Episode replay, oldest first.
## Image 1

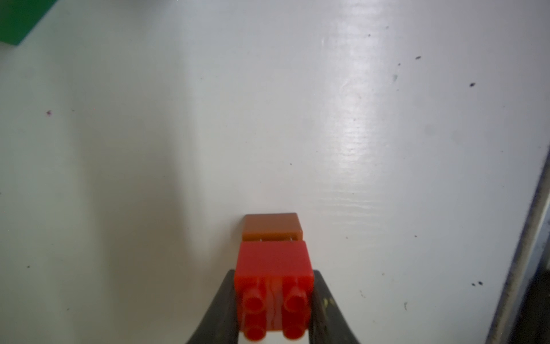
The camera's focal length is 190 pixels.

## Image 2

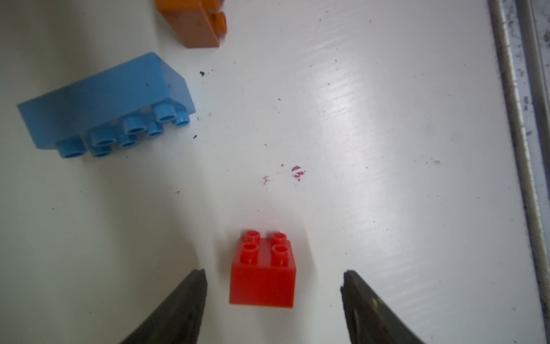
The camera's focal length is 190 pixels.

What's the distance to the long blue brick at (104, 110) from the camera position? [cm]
8.4 cm
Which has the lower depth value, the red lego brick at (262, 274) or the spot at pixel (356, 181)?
The red lego brick at (262, 274)
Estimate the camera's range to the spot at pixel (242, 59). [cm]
11.1 cm
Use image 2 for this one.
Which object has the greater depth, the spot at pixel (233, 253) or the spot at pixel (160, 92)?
The spot at pixel (233, 253)
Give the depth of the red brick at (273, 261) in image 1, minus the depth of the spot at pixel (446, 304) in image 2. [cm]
-4.9 cm
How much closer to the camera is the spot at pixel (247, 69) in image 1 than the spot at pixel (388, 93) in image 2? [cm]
2.0 cm
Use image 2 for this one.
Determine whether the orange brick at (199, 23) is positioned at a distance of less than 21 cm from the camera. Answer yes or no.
Yes
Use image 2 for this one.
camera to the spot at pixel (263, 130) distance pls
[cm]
11.5 cm
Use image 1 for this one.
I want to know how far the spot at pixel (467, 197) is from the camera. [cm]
11.8 cm
